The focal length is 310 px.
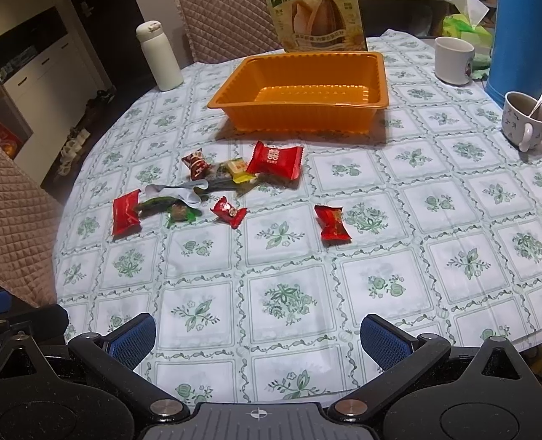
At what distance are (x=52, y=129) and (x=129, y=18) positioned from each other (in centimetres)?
134.4

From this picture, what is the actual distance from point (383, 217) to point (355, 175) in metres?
0.08

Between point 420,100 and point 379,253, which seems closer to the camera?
point 379,253

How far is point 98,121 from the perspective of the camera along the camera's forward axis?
2515 millimetres

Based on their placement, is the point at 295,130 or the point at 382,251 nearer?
the point at 382,251

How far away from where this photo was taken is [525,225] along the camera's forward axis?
1.004ft

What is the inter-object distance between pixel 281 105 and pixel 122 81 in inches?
129.81

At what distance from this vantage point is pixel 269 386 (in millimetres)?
262

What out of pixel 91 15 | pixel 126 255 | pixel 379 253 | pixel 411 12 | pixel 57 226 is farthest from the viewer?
pixel 91 15

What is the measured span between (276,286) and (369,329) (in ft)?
0.69

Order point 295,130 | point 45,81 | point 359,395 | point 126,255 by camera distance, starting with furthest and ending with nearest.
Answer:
point 45,81
point 295,130
point 126,255
point 359,395

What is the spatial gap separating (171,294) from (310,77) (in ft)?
1.57

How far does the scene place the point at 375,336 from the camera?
0.12 m

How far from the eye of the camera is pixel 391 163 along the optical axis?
0.41 m

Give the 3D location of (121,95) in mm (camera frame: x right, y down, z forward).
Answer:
(-1489, -1283, 2761)

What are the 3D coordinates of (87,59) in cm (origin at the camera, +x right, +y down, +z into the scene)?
(-186.6, -170.7, 255.5)

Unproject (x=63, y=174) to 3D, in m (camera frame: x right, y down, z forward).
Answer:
(-1.564, -0.373, 2.003)

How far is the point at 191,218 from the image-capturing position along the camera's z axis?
1.357 feet

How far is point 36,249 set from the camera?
0.89m

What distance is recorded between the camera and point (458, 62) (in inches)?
18.88

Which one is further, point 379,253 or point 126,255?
point 126,255

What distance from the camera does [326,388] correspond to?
251 millimetres

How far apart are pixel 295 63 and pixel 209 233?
1.288ft
